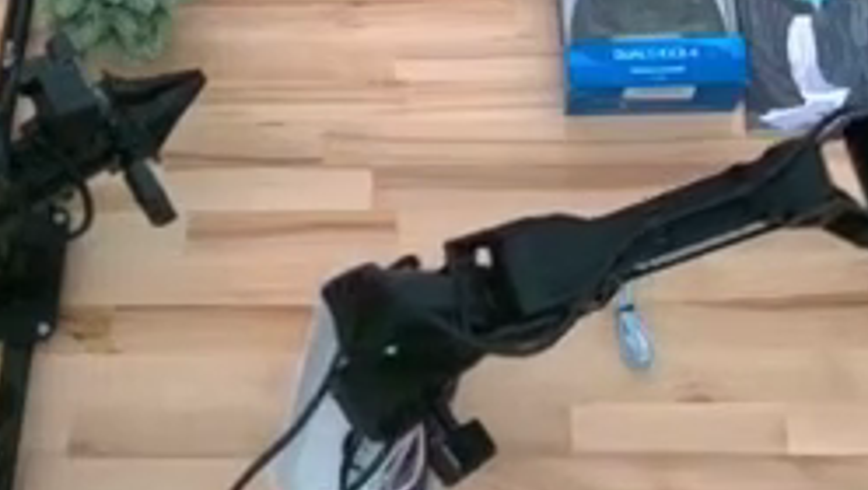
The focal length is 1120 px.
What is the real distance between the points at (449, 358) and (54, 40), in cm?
41.7
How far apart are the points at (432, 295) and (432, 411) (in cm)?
15.5
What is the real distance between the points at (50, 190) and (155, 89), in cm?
11.5
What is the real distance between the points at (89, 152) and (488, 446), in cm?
38.2
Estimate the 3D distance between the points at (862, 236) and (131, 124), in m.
0.554
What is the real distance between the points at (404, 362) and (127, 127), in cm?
28.9
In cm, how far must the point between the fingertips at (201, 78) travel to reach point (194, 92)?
1.5
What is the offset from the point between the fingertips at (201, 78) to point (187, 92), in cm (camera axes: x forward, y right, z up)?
-1.7, -0.7, -1.2
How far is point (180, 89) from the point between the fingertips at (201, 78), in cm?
2.3
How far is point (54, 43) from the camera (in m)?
0.910
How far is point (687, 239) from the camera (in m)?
0.710
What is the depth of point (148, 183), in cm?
85.0
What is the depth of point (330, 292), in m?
0.863
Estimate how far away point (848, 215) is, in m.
0.701
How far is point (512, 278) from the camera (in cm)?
74.3
